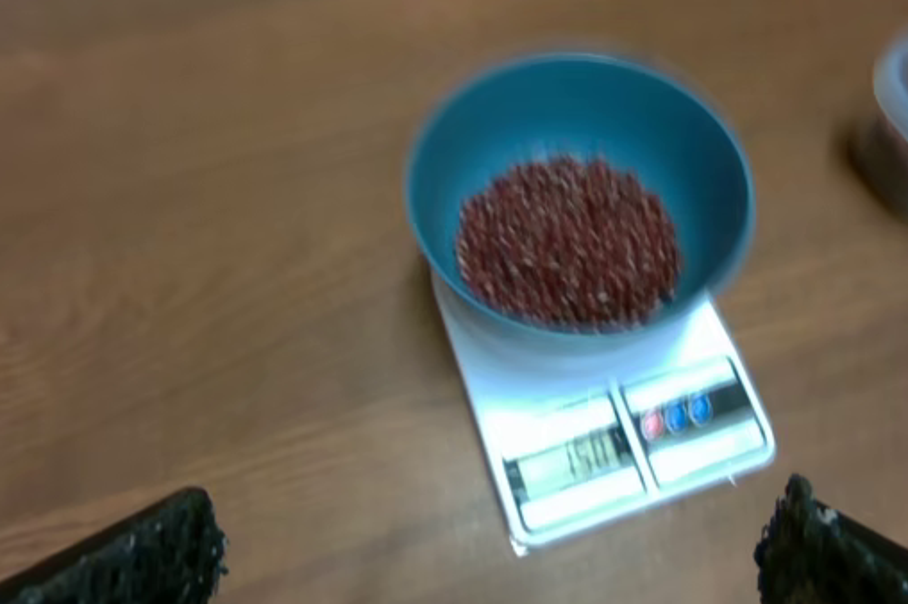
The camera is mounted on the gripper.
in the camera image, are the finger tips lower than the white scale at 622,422 yes
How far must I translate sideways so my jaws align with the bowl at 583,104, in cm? 4.5 to the right
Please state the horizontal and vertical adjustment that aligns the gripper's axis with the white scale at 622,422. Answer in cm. 6.4 to the right and 11.8 down
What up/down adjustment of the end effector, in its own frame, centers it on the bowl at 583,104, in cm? 3.6 up
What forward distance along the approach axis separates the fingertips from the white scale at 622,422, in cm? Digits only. 18.8
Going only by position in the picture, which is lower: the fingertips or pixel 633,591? pixel 633,591
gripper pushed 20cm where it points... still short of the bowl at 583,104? yes
